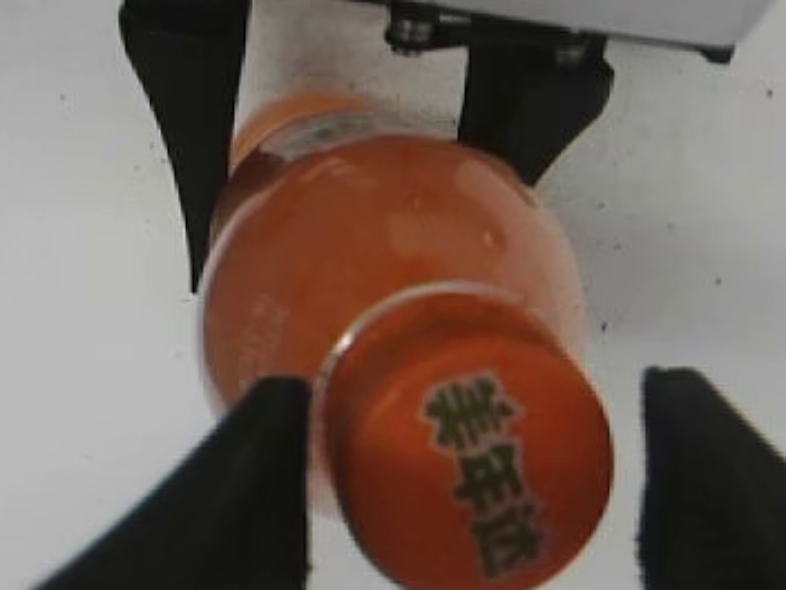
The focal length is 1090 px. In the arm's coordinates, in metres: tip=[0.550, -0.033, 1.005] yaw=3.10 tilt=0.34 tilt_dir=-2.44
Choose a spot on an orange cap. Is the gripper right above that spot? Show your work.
Orange cap: pixel (467, 448)
Where the gripper would land: (483, 461)
Gap right in the image ~ -0.003 m
Gap up in the image ~ 0.005 m
Image right, in the arm's axes = (cos(yaw), sin(yaw)) = (cos(3.10), sin(3.10)) = (-0.999, 0.042)
Image up, in the arm's axes = (-sin(yaw), cos(yaw)) = (-0.042, -0.999)
Move = gap right * image right + gap up * image up = -0.003 * (-0.999, 0.042) + 0.005 * (-0.042, -0.999) = (0.003, -0.005) m
Target = tip + move = (0.550, -0.033) + (0.003, -0.005) = (0.553, -0.038) m
Distance to move = sqrt(0.003**2 + (-0.005)**2) = 0.006 m
Lined up (within 0.02 m)? 0.006 < 0.02, so yes
